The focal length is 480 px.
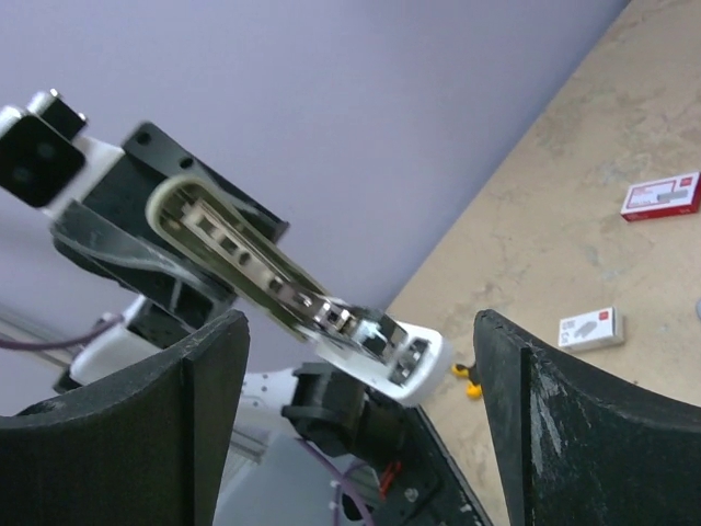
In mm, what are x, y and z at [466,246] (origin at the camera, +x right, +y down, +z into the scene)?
(172, -25, 703)

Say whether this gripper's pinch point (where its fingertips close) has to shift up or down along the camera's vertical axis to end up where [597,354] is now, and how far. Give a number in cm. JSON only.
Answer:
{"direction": "down", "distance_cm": 6.6}

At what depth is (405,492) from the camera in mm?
504

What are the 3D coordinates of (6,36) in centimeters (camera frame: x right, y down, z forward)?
(-42.4, -27.9, 59.8)

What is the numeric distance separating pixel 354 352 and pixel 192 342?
88 millimetres

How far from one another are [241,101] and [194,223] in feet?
1.757

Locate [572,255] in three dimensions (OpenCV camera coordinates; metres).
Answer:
(0.245, -0.008, 0.516)

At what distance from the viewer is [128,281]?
0.256 m

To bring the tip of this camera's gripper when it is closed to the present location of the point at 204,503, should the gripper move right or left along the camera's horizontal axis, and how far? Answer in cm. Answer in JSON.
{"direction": "left", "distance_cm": 3.7}

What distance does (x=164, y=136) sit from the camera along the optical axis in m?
0.265

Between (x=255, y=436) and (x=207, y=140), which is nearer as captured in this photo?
(x=207, y=140)

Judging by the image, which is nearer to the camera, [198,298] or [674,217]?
[198,298]

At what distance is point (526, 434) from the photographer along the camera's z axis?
3.97 inches

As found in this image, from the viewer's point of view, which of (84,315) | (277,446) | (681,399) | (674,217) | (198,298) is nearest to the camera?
(198,298)

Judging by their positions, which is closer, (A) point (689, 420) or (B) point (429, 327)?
(A) point (689, 420)

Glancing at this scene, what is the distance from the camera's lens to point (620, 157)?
542 mm

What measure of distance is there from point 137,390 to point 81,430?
0.068 feet

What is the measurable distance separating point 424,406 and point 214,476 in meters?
0.492

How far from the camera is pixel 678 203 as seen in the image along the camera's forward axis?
0.424 m

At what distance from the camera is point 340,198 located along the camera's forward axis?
757mm

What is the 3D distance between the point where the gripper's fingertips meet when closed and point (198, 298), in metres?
0.132

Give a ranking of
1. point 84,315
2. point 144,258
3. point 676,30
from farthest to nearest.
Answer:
point 84,315 → point 676,30 → point 144,258

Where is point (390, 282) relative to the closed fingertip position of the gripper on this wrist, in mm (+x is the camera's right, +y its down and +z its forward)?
(66, 15, 671)

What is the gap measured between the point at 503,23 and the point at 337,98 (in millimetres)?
287

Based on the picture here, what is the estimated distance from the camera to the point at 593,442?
72mm

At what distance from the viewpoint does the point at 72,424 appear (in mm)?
63

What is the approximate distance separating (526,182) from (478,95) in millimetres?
184
